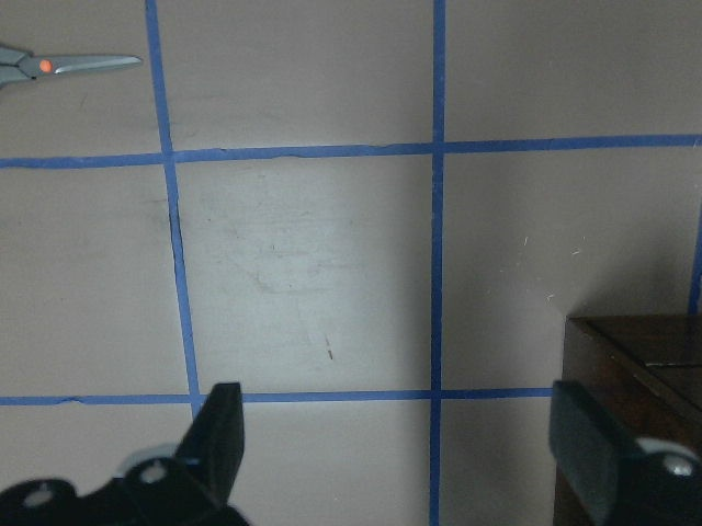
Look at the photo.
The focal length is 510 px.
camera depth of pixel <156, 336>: 498 millimeters.
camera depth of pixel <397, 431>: 515 millimeters.
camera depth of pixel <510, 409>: 506 millimeters.
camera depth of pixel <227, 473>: 128 millimeters.
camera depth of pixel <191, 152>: 457 millimeters.
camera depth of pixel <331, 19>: 428 millimeters.
